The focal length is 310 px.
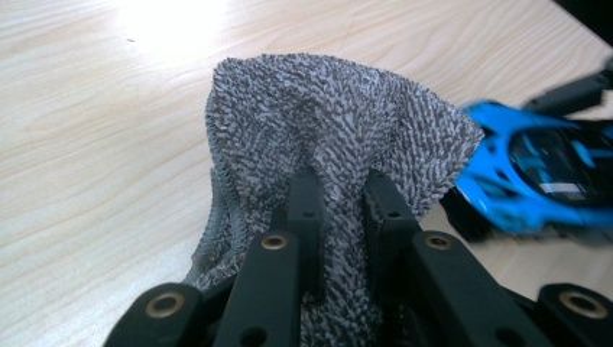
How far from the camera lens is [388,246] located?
2.94 inches

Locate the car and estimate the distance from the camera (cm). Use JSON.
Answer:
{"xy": [535, 174], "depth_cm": 14.0}

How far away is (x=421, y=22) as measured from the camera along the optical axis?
312mm

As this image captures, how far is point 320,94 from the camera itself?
0.324 feet

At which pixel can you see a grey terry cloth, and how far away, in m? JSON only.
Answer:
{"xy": [326, 123], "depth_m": 0.096}

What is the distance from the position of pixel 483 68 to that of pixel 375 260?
0.299 m

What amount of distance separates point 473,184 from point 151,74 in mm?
207

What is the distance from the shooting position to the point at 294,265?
2.47 inches

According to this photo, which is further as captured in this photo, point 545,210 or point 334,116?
point 545,210

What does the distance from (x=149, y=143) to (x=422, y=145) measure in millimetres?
159

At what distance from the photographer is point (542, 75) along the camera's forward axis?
12.60 inches

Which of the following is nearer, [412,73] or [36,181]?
[36,181]

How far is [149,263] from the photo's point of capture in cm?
16.1

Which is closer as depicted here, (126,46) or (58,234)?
(58,234)

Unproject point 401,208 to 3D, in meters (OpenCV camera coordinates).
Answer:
(0.024, 0.009, 0.079)

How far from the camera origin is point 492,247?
21.2 centimetres

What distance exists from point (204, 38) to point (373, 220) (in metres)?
0.218

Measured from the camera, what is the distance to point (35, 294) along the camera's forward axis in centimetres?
14.5

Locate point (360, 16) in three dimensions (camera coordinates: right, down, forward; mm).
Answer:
(52, -147, 293)
